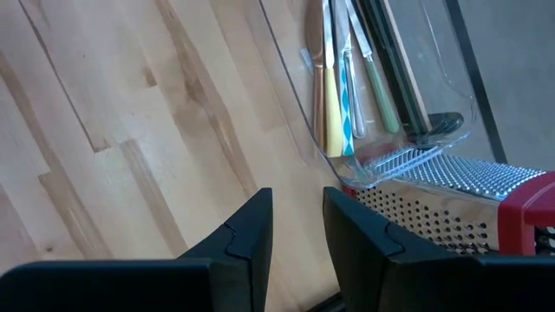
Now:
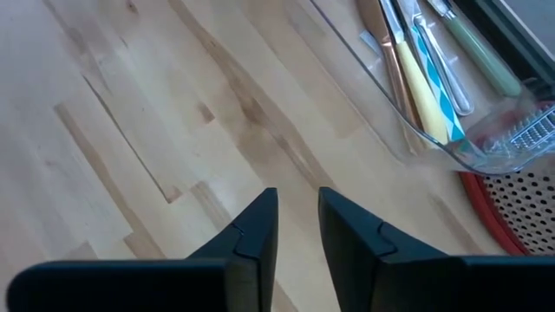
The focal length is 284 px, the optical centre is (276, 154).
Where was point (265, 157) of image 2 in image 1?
[196, 131]
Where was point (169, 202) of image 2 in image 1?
[95, 151]
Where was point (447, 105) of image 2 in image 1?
[348, 127]
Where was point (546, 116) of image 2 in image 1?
[403, 154]
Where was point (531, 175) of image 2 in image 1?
[380, 192]
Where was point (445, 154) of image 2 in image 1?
[337, 163]
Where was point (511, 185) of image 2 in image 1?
[369, 195]
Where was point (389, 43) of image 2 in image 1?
[321, 66]
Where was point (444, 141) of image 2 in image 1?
[338, 154]
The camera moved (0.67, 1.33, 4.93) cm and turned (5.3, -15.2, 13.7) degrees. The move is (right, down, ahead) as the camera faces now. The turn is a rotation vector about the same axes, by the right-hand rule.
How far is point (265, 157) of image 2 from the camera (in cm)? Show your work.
Same point in image 1: (196, 131)
Lens distortion: small
Without the rotation = (196, 131) rotated by (-5.3, 15.2, -13.7) degrees = (273, 168)
Shift in y = 168 − 157 = 11 px
Pixels from centre = 168 − 154 = 14 px
Depth = (focal length × move down − pixels from centre × move ahead) / shift = (284 × 1.33 − 14 × 4.93) / 11 = (377.72 − 69.02) / 11 = 308.7 / 11 = 28.1 cm
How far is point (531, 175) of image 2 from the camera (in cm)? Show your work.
Same point in image 1: (380, 192)
Lens distortion: small
Without the rotation = (380, 192) rotated by (-5.3, 15.2, -13.7) degrees = (490, 187)
Shift in x = 490 − 531 = -41 px
Pixels from centre = 490 − 276 = 214 px
Depth = (focal length × move right − pixels from centre × move ahead) / shift = (284 × 0.67 − 214 × 4.93) / (-41) = (190.28 − 1055.02) / (-41) = -864.74 / (-41) = 21.1 cm
